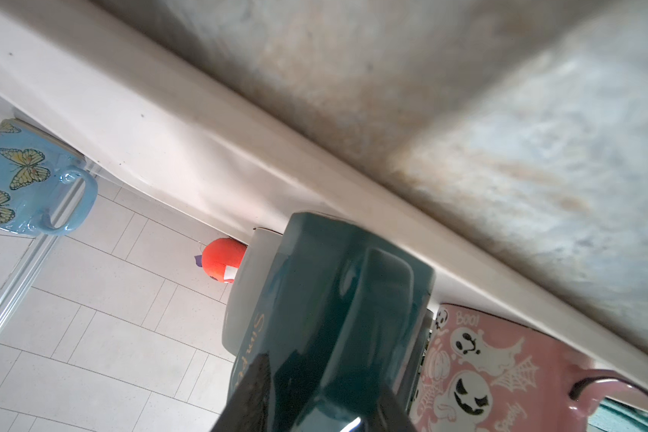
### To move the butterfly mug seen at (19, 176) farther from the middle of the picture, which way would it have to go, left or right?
Left

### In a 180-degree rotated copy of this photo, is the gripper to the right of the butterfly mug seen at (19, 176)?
No

